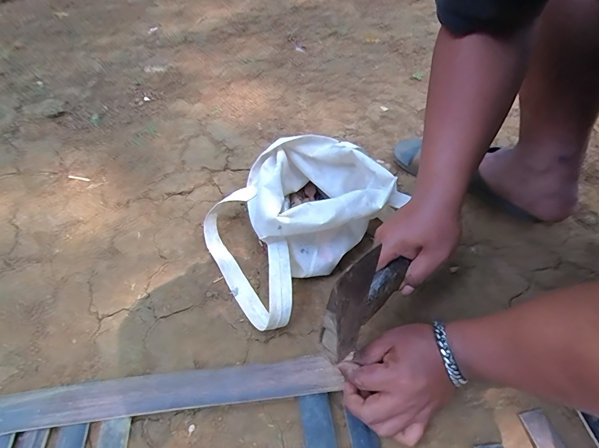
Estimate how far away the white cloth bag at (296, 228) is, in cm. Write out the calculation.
Endpoints: (386, 168), (243, 313)
Actual span ≈ 29.8 cm
Span in pixels = √((386 − 243)² + (313 − 168)²) = 204 px
Focal length ≈ 340 px
Distance = focal length × actual span / span in pixels = 340 × 29.8 / 204 = 49.7 cm
